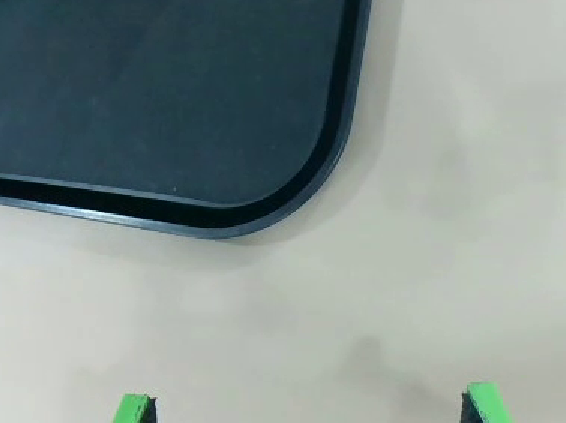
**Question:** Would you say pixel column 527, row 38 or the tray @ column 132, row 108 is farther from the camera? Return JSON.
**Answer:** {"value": "tray @ column 132, row 108"}

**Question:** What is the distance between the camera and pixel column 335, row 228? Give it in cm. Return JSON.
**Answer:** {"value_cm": 22.8}

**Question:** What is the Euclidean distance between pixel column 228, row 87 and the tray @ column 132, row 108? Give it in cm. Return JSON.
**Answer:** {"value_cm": 5.0}

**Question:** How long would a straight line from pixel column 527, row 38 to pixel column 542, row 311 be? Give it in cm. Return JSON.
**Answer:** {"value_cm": 12.0}

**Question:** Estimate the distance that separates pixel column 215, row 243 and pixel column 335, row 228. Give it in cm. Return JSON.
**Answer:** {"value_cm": 5.4}

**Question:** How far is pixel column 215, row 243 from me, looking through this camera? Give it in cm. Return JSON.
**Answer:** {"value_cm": 24.0}

